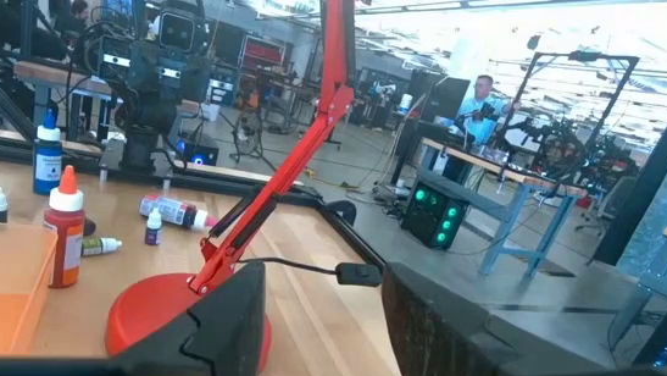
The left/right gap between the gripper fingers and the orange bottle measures 213mm left.
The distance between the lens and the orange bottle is 359mm.
